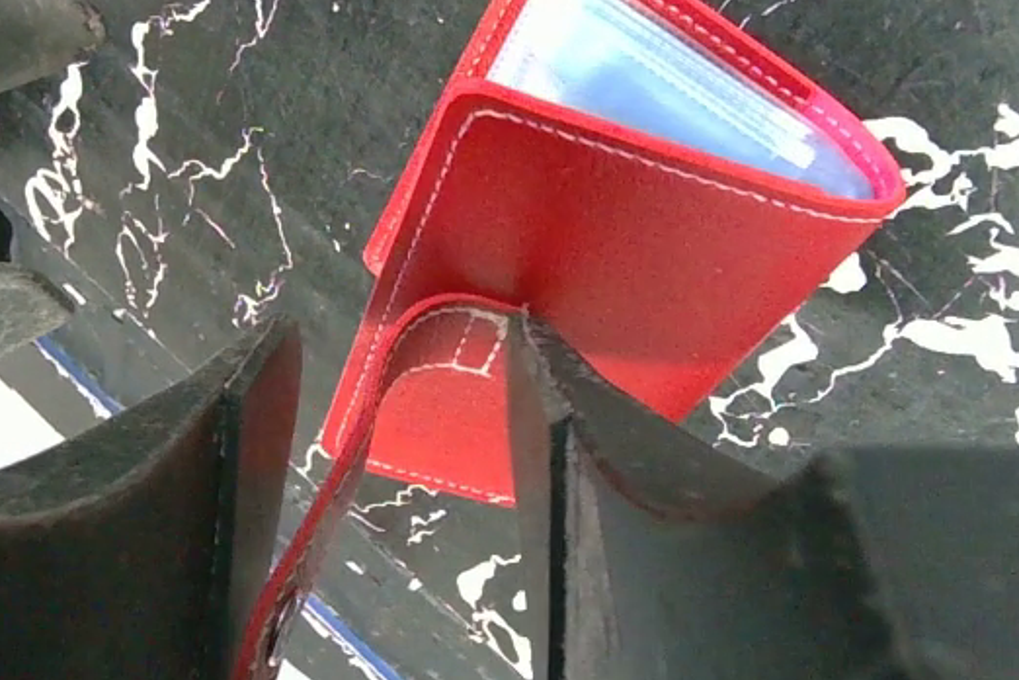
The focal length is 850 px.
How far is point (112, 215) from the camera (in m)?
0.286
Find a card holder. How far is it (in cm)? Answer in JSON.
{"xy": [565, 213], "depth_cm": 13.1}
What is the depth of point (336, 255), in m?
0.232
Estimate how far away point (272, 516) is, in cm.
11.4
